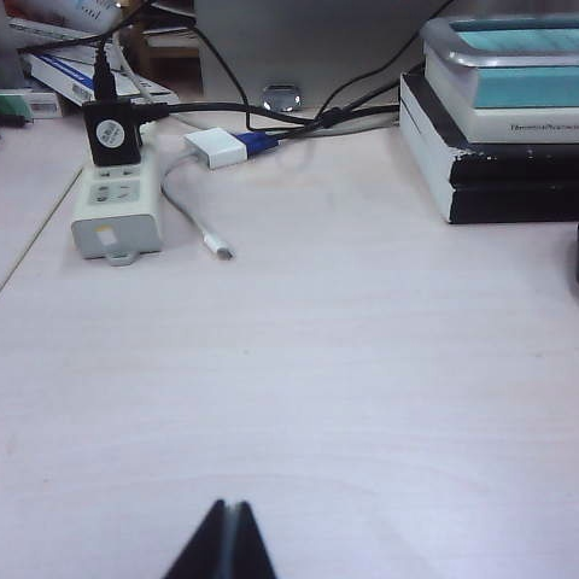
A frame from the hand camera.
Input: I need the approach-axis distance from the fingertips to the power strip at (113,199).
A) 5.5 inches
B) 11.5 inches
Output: B
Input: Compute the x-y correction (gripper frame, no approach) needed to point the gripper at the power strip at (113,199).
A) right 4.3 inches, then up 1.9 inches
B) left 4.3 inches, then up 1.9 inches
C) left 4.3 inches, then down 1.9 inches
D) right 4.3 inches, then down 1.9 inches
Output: C
